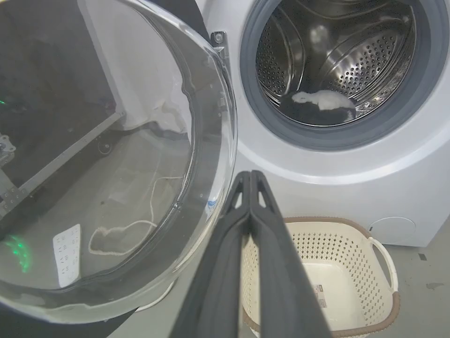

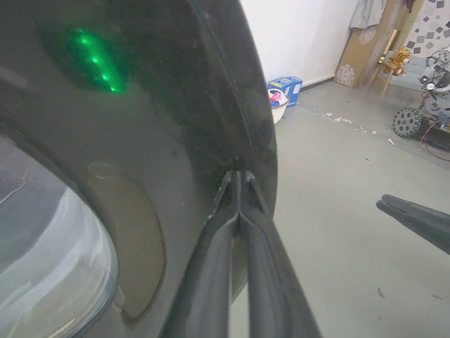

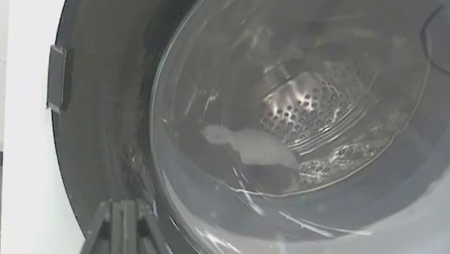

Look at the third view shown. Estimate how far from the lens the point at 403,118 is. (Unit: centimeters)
48.0 centimetres
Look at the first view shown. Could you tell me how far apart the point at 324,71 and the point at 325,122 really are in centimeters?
23.6 centimetres
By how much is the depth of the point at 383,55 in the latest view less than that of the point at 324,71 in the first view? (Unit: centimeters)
20.9 centimetres
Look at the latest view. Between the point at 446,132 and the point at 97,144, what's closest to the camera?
the point at 97,144
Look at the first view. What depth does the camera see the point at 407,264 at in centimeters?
55.0 centimetres
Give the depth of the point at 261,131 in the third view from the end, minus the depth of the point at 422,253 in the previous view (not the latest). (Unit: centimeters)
-29.6 centimetres
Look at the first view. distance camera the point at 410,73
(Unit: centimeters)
36.3 centimetres
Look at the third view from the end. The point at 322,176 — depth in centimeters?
50.7 centimetres
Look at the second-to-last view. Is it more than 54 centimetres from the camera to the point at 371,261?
yes
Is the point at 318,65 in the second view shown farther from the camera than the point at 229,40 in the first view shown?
yes
